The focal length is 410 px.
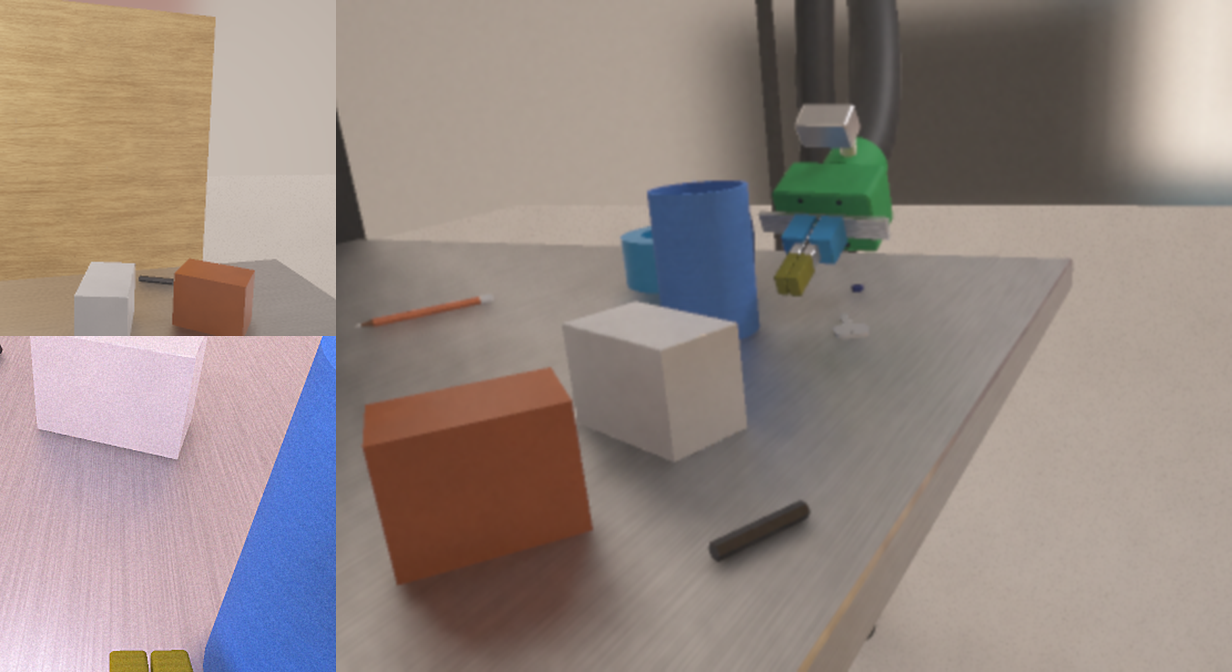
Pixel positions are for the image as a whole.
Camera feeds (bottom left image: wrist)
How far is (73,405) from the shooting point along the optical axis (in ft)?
0.767

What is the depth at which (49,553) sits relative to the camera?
0.578ft

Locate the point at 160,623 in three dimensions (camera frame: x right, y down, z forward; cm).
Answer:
(-0.3, 4.6, 15.9)

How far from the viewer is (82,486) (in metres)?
0.214

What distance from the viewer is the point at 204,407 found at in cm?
30.0

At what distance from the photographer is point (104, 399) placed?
0.228 m

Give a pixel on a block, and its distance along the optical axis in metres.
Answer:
(116, 377), 0.218 metres

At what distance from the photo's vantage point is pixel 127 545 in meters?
0.187

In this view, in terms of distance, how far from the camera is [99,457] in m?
0.236

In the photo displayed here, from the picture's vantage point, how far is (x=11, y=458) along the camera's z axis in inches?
8.81

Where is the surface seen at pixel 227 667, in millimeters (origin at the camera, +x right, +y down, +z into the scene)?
(17, 47, 122)
